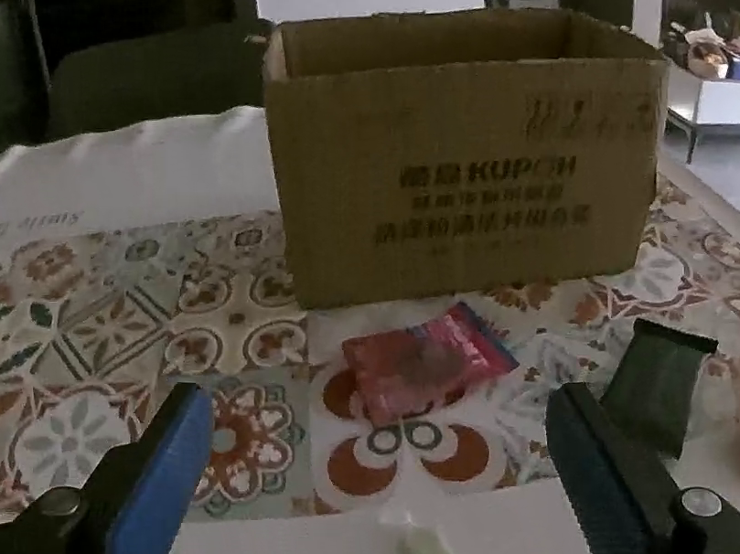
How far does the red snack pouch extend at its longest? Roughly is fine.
8 cm

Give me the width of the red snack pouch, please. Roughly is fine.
4 cm

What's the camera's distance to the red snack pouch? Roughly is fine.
28 cm

